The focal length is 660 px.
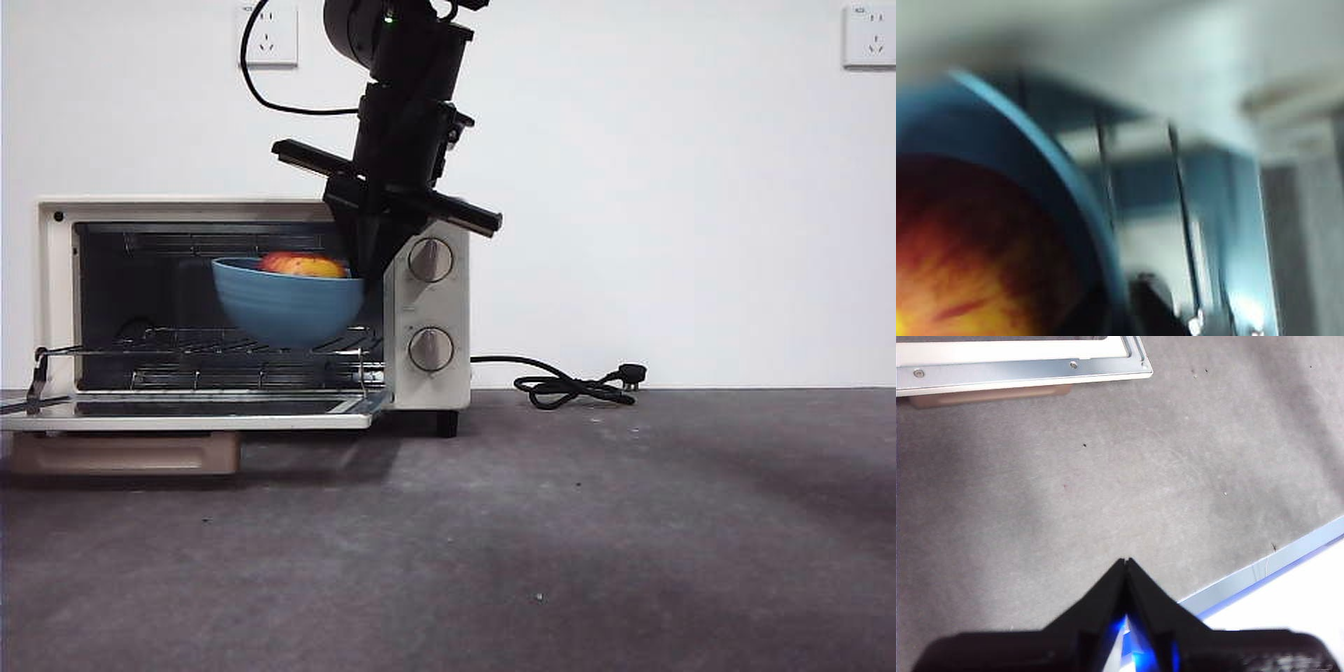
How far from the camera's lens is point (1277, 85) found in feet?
0.259

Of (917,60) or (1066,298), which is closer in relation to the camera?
(917,60)

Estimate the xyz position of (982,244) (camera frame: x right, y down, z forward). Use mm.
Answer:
(-26, 14, 124)

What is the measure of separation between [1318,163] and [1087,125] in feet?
0.282

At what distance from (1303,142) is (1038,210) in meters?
0.061

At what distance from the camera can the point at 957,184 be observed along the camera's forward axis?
0.430ft

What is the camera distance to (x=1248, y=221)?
0.667 ft

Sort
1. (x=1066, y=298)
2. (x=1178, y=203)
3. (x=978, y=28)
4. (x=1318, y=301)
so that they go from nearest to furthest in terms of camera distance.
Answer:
(x=978, y=28)
(x=1066, y=298)
(x=1178, y=203)
(x=1318, y=301)

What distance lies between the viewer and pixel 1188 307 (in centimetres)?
20.7

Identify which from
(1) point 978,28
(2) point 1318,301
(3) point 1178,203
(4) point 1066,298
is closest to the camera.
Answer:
(1) point 978,28

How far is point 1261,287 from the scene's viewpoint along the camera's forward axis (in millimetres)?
200

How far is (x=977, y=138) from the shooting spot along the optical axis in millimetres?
147

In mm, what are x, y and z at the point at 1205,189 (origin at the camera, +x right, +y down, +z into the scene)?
(27, 7, 209)

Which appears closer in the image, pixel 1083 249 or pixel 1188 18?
pixel 1188 18

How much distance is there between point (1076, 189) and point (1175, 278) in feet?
0.339

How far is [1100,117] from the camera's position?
21.9cm

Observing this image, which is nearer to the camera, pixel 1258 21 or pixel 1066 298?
pixel 1258 21

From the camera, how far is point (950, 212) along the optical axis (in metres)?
0.126

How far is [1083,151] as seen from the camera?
22.1 cm

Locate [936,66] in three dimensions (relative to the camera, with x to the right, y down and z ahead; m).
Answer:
(-0.015, -0.008, 0.052)

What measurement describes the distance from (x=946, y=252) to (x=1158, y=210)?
0.102 metres

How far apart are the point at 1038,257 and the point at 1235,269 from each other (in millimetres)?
93

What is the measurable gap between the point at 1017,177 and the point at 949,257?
3.0cm
